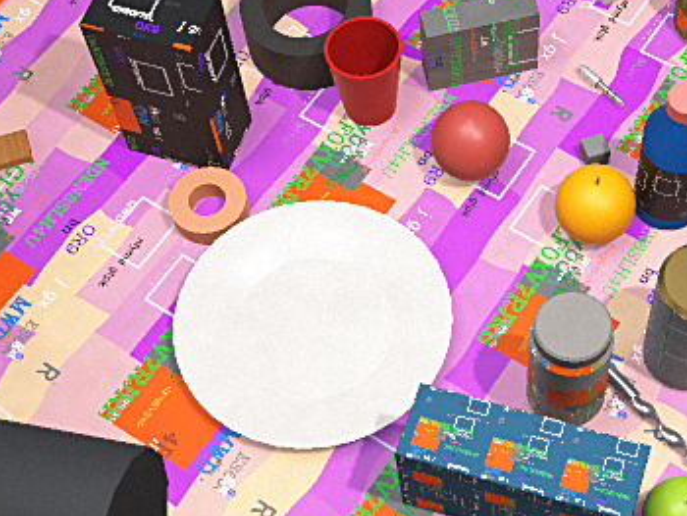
distance from camera to the bottle at (676, 159): 105.7 cm
viewer distance to the surface at (532, 250): 114.4 cm
the surface at (238, 336) z-depth: 112.4 cm
depth to the surface at (672, 458): 104.0 cm
line length the surface at (611, 334) to the bottle at (676, 159): 16.9 cm
direct distance the surface at (356, 46)–the surface at (684, 387): 40.4 cm
